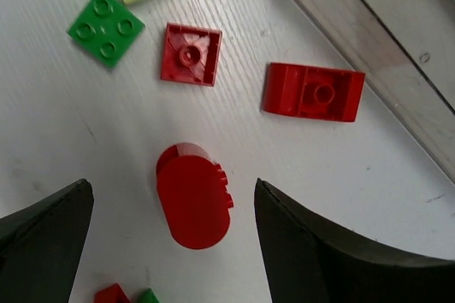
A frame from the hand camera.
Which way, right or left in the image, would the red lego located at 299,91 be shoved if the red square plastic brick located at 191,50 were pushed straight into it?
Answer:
Right.
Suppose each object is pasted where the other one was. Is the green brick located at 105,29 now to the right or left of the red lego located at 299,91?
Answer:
Right.
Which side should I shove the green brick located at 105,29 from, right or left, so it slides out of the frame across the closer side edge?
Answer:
Right.
